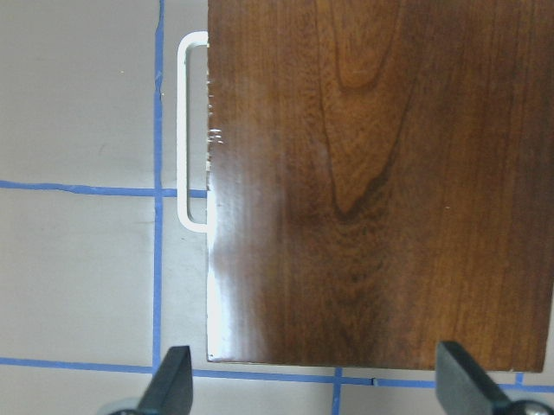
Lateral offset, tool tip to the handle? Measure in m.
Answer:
left 0.083 m
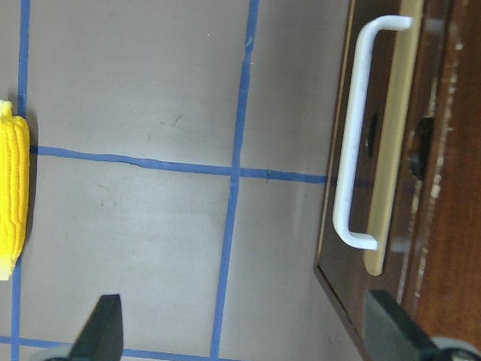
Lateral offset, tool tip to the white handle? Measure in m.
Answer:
right 0.113 m
